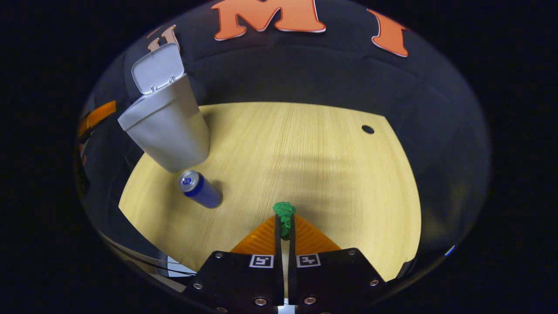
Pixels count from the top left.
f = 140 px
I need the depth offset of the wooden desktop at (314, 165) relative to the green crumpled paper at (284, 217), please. 199 millimeters.
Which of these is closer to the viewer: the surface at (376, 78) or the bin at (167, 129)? The bin at (167, 129).
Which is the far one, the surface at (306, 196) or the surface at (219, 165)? The surface at (219, 165).
